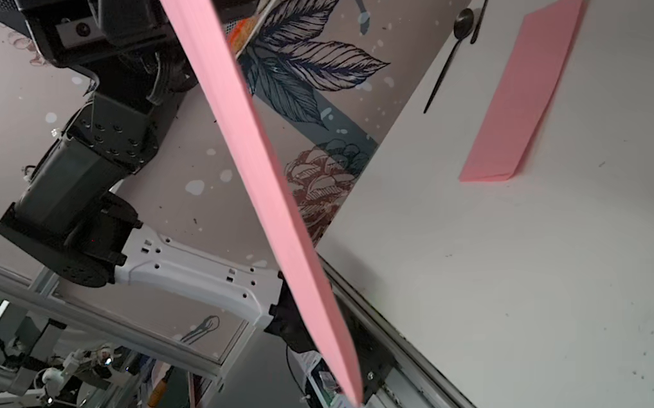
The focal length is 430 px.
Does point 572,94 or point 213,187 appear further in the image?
point 213,187

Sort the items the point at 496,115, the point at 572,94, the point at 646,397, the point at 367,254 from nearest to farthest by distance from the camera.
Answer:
the point at 646,397 < the point at 572,94 < the point at 496,115 < the point at 367,254

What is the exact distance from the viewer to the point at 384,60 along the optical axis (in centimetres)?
92.5

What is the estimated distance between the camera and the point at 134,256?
503 mm

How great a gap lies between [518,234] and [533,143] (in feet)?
0.42

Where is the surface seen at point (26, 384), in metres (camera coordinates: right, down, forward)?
(-0.600, 0.337, 0.866)

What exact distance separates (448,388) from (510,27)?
0.56 meters

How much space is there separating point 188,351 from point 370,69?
0.66m

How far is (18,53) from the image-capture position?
0.67 m

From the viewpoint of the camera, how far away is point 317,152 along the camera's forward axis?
36.17 inches

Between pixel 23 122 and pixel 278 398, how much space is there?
22.92 inches

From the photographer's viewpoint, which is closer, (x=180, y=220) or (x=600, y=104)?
(x=600, y=104)

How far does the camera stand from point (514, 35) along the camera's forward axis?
2.347ft

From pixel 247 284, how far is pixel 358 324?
0.603ft

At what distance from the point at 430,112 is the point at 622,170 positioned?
0.37m

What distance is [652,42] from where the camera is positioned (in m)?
0.51

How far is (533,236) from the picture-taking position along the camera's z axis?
0.51 meters

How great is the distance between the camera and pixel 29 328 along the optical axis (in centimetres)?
86.5

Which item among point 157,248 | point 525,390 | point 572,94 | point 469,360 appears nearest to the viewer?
point 525,390

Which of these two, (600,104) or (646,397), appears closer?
(646,397)

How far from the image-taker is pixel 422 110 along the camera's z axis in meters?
0.81

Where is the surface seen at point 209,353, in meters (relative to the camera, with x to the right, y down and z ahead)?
(-0.241, 0.288, 0.894)

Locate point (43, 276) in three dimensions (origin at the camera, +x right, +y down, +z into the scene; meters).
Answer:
(-0.473, 0.114, 0.726)
